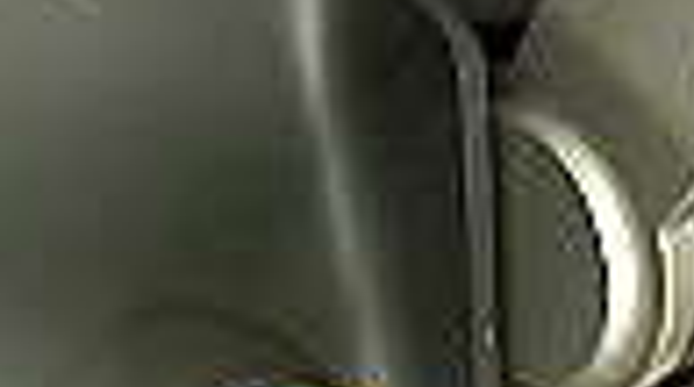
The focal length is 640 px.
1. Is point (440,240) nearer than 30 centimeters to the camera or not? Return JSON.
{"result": true}
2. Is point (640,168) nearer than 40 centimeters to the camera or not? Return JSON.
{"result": true}
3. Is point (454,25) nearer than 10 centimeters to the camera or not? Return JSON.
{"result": false}
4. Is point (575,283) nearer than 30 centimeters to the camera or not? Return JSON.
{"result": true}
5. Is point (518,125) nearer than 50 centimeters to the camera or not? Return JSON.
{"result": true}
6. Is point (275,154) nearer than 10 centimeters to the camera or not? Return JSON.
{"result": false}
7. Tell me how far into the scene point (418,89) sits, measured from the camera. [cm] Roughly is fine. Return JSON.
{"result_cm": 21}
